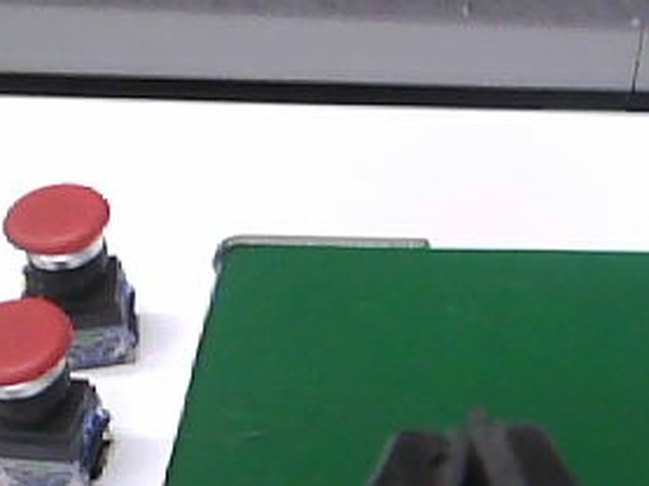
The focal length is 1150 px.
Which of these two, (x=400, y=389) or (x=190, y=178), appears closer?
(x=400, y=389)

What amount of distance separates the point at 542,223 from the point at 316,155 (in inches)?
4.78

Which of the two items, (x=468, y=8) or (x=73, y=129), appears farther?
(x=73, y=129)

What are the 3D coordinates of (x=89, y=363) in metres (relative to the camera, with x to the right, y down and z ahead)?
(-0.094, 0.049, 0.483)

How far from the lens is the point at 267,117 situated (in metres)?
0.61

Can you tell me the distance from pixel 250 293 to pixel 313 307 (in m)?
0.02

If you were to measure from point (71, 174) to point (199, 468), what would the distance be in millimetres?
257

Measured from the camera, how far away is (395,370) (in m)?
0.39

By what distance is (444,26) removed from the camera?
22.72 inches

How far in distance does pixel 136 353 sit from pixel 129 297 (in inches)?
0.93

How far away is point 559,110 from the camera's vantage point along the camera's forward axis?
0.60 metres

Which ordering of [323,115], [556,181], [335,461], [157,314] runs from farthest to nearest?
[323,115], [556,181], [157,314], [335,461]

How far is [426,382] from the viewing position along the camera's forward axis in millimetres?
382

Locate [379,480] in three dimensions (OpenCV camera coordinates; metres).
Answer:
(0.005, 0.020, 0.098)

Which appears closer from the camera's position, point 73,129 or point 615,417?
point 615,417

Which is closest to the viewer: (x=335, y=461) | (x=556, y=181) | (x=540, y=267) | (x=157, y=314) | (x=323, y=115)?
(x=335, y=461)

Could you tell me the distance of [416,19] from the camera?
57.7 cm

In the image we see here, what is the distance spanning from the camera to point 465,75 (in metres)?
0.60

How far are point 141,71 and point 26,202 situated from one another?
0.621 ft

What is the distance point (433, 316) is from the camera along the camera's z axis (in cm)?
40.3

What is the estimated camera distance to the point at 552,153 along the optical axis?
57.3 centimetres

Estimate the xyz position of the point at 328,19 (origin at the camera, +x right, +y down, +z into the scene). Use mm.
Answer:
(2, -112, 584)

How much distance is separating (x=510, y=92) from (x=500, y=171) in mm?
60
